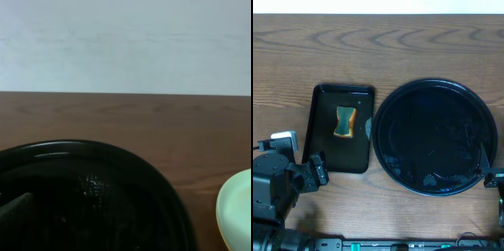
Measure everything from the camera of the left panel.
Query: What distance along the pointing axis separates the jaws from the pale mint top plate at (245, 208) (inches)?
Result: 5.9 in
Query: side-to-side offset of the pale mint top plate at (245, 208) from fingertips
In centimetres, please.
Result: 13.2 cm right
